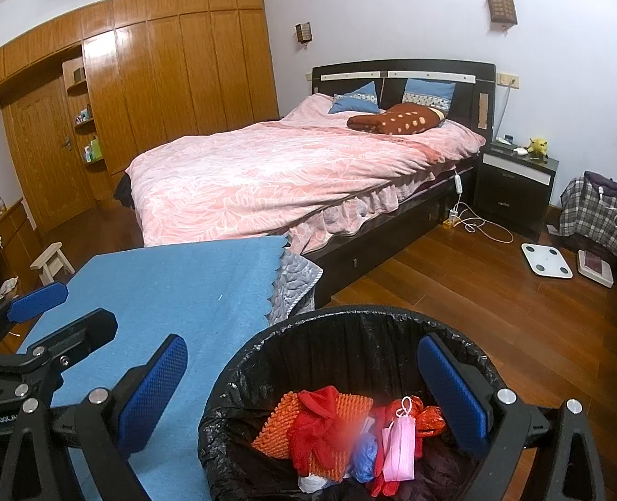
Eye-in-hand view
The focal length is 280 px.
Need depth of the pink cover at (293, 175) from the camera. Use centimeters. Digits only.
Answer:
95.3
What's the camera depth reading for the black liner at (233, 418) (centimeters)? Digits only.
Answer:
25.9
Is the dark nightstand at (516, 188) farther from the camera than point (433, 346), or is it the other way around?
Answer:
dark nightstand at (516, 188)
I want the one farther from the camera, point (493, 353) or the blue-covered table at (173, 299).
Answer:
point (493, 353)
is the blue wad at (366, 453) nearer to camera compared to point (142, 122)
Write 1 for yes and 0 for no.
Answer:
1
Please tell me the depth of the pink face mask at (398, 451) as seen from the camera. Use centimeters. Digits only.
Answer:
27.1
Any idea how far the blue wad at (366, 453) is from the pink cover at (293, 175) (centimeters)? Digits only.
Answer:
85.6
